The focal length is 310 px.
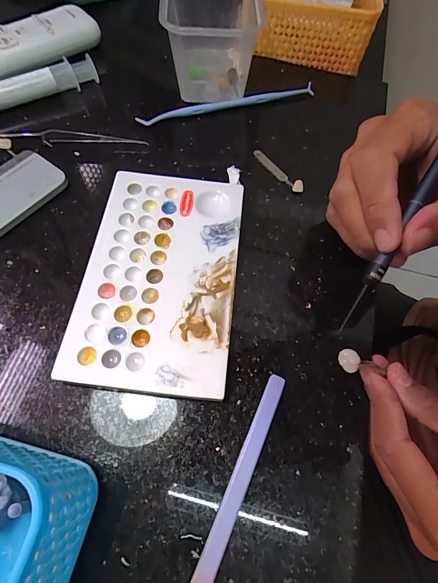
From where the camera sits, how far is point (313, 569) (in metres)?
0.14

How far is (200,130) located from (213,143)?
0.055 ft

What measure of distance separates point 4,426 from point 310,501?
0.17 meters

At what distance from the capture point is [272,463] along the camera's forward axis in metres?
0.16

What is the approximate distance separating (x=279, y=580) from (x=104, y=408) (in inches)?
4.74

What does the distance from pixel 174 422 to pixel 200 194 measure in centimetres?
15.5

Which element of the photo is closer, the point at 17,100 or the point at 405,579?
the point at 17,100

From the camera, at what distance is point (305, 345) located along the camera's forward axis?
0.19m

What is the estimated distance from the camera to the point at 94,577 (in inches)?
5.31

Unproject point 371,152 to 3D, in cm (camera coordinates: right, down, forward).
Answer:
(7.2, -6.5, 14.7)

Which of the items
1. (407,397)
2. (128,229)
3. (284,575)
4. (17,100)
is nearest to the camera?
(284,575)

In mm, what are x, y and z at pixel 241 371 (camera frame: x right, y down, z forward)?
(14, 48, 181)

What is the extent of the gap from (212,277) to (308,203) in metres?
0.10

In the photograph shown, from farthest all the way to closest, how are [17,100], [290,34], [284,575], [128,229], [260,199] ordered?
[290,34] → [17,100] → [260,199] → [128,229] → [284,575]

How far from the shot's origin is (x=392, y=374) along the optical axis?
17.0cm

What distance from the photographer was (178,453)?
0.524 ft

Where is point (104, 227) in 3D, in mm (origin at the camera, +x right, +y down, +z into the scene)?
(-76, -42, 209)

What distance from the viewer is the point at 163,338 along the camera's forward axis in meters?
0.18

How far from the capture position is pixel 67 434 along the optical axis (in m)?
0.16

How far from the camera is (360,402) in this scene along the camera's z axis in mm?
174

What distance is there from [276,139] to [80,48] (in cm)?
21.4

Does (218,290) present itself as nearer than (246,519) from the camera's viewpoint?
No

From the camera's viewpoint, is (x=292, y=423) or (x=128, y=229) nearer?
(x=292, y=423)
